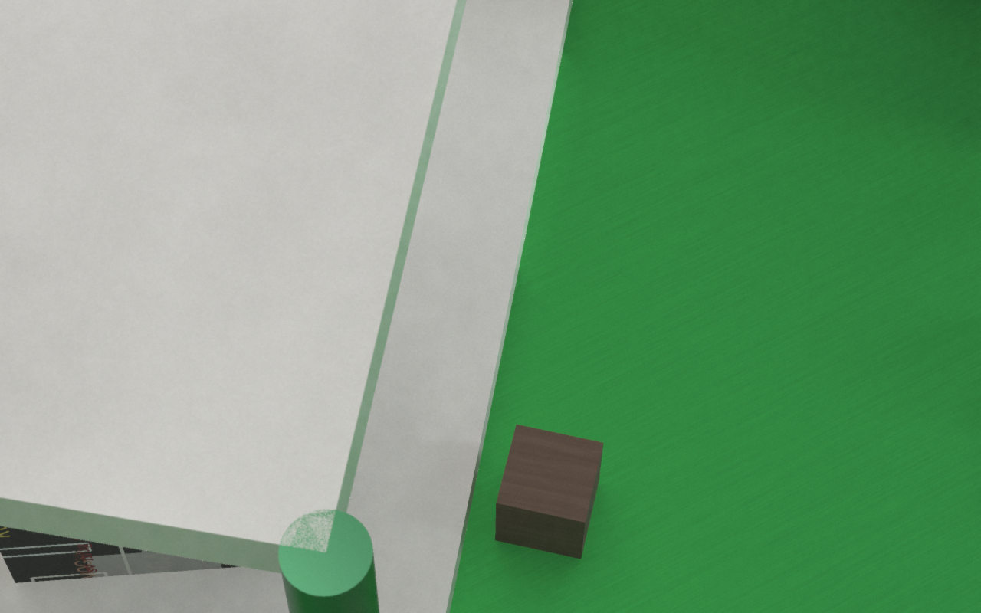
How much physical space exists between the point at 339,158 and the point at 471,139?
322mm

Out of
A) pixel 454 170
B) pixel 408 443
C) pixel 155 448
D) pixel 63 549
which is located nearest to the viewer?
pixel 155 448

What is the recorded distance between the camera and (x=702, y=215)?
28.37 inches

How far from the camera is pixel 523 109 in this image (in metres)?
0.727

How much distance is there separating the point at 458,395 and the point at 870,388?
13.7 centimetres

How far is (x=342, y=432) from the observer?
371 mm

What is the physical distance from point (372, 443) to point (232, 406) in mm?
288

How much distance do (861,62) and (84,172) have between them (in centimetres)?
42.0

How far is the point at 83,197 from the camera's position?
1.299ft

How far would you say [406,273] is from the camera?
27.26 inches

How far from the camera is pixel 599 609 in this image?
0.646 m

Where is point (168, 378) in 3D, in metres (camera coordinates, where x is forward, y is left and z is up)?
(0.376, 0.058, -0.013)

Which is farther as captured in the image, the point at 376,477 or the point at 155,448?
the point at 376,477

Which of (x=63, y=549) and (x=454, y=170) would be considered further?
(x=454, y=170)

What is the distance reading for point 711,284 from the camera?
70.6 centimetres

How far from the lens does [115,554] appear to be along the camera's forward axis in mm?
622

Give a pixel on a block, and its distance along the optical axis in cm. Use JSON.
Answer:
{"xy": [548, 491], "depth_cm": 63.6}

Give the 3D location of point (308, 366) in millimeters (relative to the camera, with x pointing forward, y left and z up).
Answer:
(378, 33, -11)
